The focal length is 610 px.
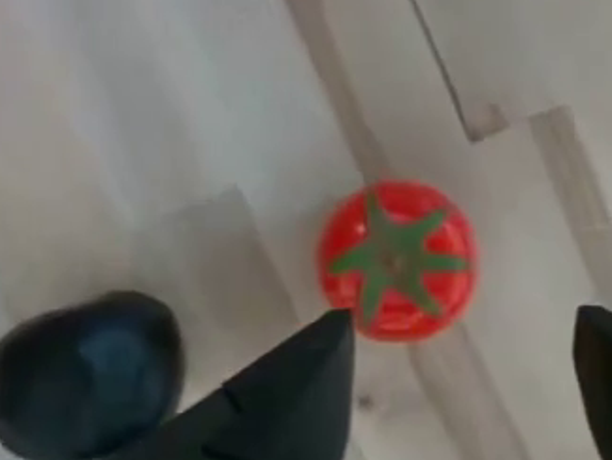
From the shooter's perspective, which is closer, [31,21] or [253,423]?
[253,423]

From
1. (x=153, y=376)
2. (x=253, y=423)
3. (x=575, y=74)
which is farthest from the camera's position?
(x=575, y=74)

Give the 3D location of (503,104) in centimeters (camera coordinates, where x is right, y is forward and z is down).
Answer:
(7.7, 23.2, -4.9)

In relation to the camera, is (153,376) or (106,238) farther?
(106,238)

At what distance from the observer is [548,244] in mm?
233

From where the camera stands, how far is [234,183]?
23.4 centimetres

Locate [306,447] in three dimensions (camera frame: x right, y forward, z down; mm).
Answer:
(0, 77, 27)

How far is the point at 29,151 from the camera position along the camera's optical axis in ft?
0.769

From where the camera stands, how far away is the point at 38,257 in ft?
0.771

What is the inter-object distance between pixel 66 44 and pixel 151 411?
0.131 meters

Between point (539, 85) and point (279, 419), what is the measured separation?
20.4 cm

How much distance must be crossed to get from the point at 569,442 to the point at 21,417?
19.3 centimetres

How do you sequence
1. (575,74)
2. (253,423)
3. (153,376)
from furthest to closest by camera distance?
1. (575,74)
2. (153,376)
3. (253,423)

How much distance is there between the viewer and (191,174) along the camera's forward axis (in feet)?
0.768

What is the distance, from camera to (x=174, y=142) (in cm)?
23.4

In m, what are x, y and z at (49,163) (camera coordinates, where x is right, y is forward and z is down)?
(-0.087, 0.234, -0.023)

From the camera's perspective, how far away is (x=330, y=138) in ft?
0.765

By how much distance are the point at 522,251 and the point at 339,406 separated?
0.529 feet

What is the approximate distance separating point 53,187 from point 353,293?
0.378 ft

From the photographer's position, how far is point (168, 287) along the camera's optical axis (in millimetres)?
235

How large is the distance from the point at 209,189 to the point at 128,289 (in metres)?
0.046

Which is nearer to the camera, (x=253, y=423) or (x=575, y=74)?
(x=253, y=423)

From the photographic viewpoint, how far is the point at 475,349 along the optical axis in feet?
0.767
